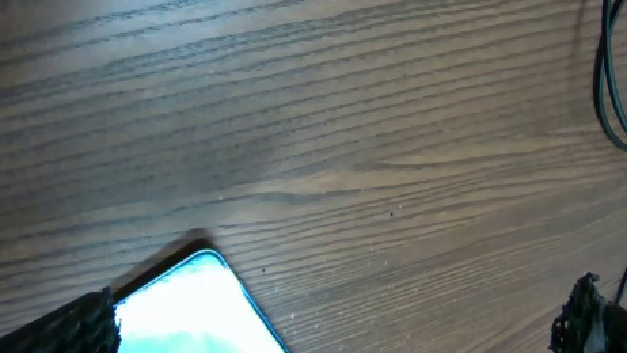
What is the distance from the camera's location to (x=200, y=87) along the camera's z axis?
0.19 meters

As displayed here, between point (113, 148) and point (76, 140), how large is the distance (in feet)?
0.04

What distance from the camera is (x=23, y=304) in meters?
0.19

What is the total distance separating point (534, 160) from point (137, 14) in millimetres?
260

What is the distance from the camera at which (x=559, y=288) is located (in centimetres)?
37.1

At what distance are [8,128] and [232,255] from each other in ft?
0.35

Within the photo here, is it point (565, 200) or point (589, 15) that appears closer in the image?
point (589, 15)

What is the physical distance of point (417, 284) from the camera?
0.29 metres

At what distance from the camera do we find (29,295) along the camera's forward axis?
18.5 centimetres

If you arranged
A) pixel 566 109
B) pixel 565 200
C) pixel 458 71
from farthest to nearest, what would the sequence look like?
1. pixel 565 200
2. pixel 566 109
3. pixel 458 71

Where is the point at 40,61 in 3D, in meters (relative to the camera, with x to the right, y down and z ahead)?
(-0.098, -0.041, 0.159)

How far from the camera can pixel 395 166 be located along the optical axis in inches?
9.71

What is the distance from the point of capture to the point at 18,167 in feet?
0.55

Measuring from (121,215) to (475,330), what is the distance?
272 mm

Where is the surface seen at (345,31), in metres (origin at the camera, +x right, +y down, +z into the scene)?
(0.015, -0.068, 0.206)

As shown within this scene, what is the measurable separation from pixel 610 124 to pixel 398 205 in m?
0.20

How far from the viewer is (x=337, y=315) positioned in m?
0.27

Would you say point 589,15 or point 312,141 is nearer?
point 312,141

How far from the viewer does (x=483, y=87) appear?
0.26m

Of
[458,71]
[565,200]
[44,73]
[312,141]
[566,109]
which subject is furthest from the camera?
[565,200]

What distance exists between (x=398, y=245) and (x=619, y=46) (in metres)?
0.21

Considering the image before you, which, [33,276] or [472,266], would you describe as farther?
[472,266]

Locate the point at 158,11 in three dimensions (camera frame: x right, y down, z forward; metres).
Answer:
(-0.060, -0.064, 0.170)
